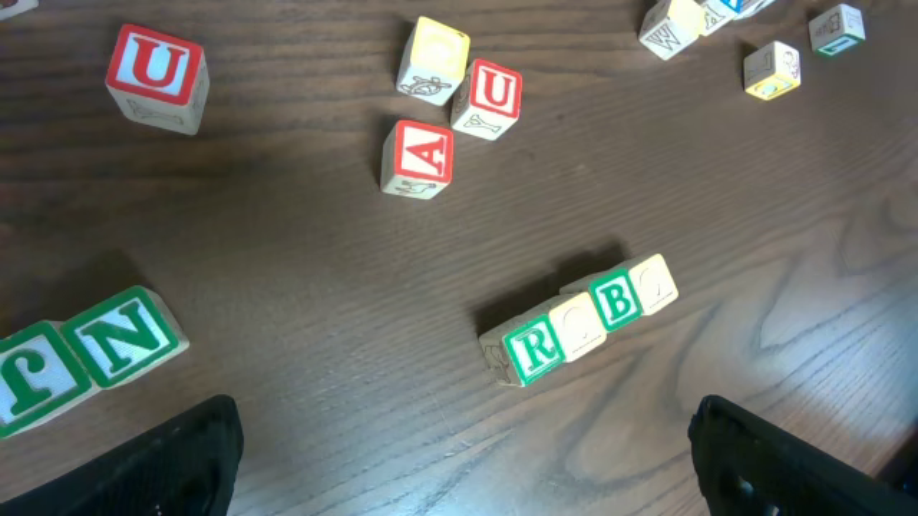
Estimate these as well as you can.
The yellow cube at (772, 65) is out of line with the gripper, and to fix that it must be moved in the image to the left.
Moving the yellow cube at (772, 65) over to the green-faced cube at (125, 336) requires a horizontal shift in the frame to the left.
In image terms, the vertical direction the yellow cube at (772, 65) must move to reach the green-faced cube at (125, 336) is down.
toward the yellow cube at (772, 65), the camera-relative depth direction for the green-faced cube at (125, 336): farther
